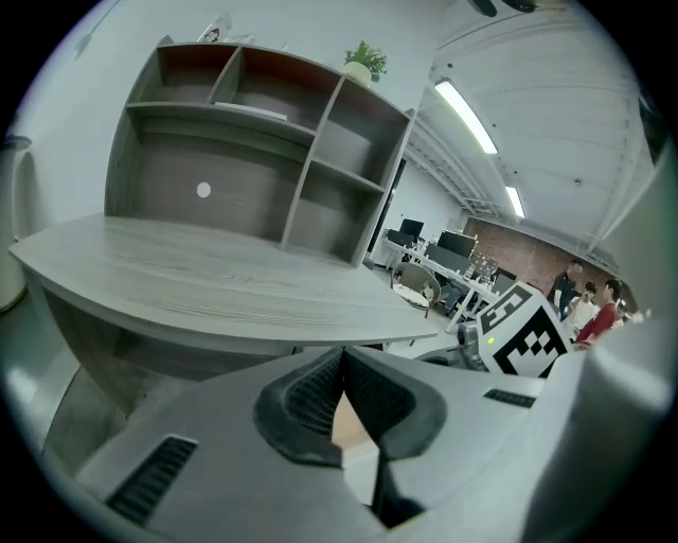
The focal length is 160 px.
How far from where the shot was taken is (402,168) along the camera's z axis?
9.533 ft

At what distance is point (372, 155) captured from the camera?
1.640ft

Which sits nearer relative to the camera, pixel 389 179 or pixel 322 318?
pixel 322 318

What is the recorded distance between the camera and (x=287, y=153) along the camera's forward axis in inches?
16.19

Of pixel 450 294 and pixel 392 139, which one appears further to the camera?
pixel 450 294

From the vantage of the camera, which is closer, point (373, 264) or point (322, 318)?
point (322, 318)

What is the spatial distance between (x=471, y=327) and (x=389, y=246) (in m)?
3.345

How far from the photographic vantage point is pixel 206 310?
151mm

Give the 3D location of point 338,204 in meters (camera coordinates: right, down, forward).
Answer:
(0.002, -0.231, 0.540)

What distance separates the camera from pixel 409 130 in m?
0.394

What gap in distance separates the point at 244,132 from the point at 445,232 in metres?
2.664

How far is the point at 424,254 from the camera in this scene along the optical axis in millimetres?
2433

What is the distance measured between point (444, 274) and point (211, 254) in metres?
2.469

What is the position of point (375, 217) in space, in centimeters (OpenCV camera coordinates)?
(12.1, -16.6, 49.1)

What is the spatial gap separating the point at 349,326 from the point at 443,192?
15.288 ft

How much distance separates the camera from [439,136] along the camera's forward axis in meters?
1.896

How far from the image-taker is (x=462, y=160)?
2.229m

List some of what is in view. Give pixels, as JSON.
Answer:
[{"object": "small plant", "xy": [364, 58]}]
